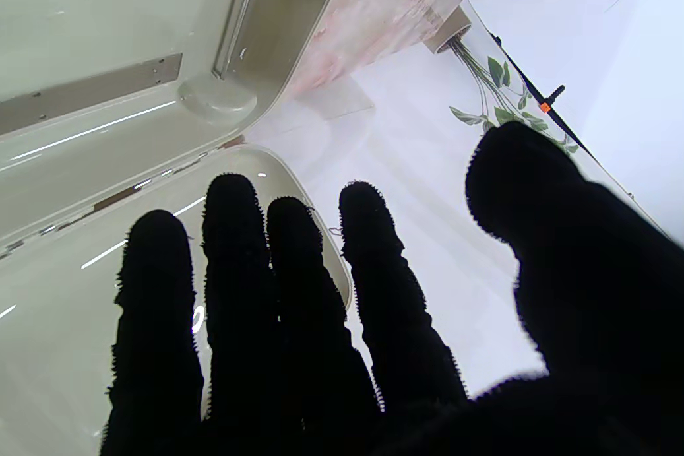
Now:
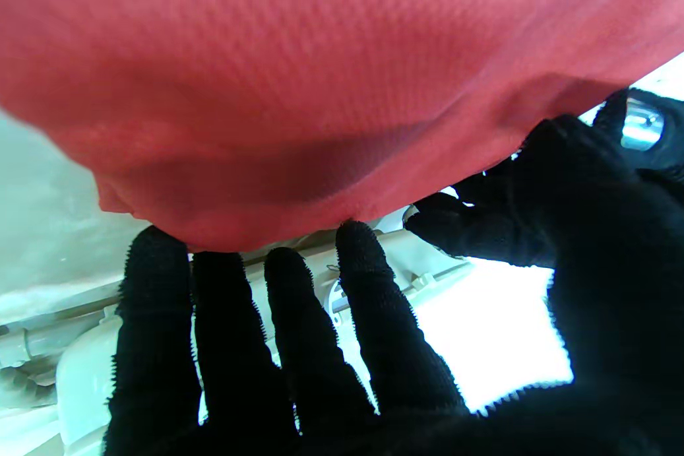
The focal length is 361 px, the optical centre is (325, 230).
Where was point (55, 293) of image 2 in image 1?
out of view
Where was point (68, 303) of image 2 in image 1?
out of view
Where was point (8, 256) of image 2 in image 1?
out of view
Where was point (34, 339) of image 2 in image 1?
out of view
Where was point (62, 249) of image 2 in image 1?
out of view
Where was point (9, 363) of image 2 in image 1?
out of view
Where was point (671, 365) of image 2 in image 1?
on the gripper
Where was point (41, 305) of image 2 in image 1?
out of view
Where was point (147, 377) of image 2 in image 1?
on the gripper
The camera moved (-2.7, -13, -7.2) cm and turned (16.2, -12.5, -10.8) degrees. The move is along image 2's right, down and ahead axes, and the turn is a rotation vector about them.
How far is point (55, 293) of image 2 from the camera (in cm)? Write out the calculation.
Match in image 1: out of view, so can't triangulate
Estimated depth: about 16.5 cm
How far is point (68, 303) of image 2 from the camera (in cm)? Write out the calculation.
Match in image 1: out of view, so can't triangulate
Estimated depth: about 17.7 cm
